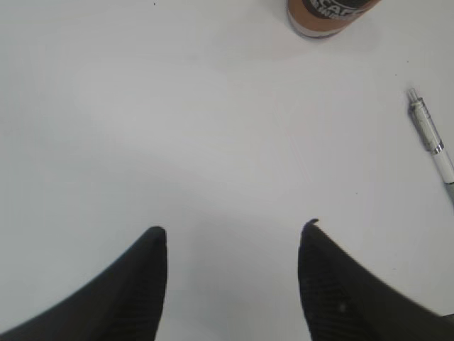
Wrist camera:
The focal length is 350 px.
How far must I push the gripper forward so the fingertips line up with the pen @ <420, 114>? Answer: 21.3cm
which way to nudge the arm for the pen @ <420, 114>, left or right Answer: Right
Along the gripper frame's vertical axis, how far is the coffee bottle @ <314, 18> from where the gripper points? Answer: 7.7cm up
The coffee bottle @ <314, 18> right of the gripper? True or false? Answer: True
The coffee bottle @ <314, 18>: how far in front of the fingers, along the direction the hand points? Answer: 19.2cm
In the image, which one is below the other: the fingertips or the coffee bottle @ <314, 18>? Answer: The fingertips
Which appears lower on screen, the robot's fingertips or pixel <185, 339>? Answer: Pixel <185, 339>
